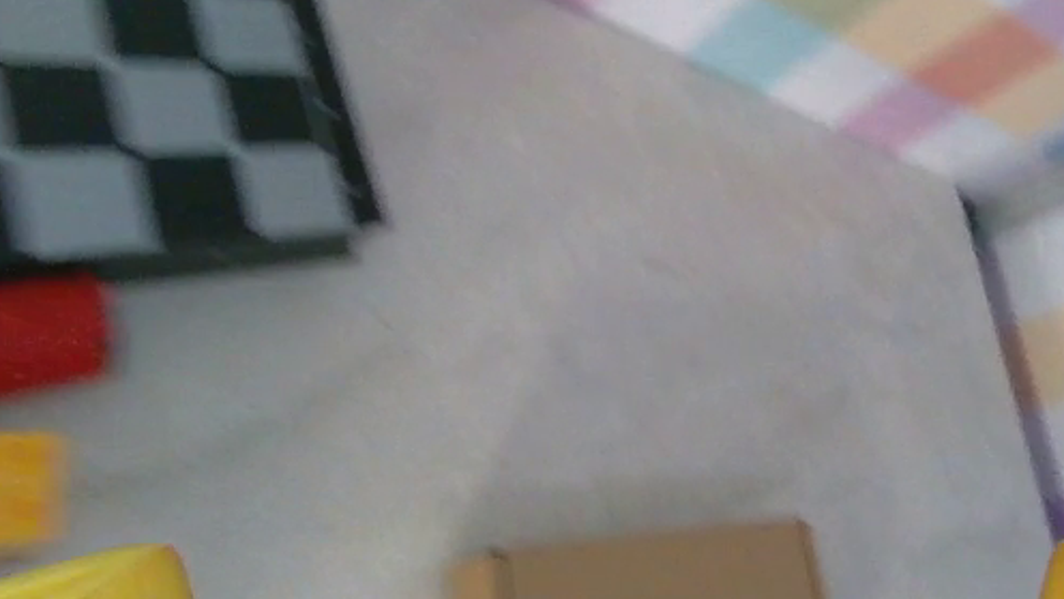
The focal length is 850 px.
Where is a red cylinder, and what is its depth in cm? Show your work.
Pixel: (7, 338)
Opposite edges: (9, 284), (25, 390)
Size in the image = sqrt((25 - 9)^2 + (390 - 284)^2) = 107 px
Actual size ≈ 3.7 cm
Depth = focal length * actual size / size in the image = 850 * 3.7 / 107 = 29.4 cm
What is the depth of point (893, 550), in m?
0.57
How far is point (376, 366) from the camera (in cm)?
39.6
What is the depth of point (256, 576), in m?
0.33
